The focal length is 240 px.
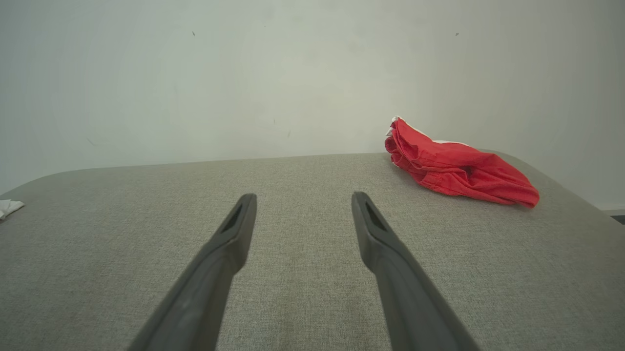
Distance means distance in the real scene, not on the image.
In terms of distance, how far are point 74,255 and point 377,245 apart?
1.072 ft

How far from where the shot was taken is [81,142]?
24.41 inches

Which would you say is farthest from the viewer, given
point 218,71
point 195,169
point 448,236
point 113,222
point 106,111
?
point 106,111

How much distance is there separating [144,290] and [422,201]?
29.9 centimetres

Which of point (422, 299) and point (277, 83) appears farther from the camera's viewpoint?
point (277, 83)

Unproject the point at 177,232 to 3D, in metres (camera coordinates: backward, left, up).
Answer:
(-0.264, 0.151, -0.065)

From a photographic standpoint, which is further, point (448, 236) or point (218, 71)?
point (218, 71)

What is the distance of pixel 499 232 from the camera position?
9.31 inches

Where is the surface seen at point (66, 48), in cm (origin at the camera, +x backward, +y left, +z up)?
(-51.9, 57.0, 29.2)

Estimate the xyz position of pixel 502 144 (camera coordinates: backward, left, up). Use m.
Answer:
(-0.563, -0.453, 0.074)

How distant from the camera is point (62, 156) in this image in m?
0.643

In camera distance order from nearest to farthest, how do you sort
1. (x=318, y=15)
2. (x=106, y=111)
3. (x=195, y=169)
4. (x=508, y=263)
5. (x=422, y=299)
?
1. (x=422, y=299)
2. (x=508, y=263)
3. (x=195, y=169)
4. (x=318, y=15)
5. (x=106, y=111)

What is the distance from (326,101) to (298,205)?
328 mm

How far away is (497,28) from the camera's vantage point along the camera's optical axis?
458mm

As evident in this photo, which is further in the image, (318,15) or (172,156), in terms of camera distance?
(172,156)

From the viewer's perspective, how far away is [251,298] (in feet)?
0.636

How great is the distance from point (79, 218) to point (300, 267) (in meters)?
0.308

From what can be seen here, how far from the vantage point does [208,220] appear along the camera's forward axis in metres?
0.278

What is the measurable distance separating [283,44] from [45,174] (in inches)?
31.66

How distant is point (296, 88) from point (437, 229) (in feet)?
1.363

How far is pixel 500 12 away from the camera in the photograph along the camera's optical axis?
1.463 ft

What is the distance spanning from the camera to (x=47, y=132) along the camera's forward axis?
614mm

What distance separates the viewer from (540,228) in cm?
24.0
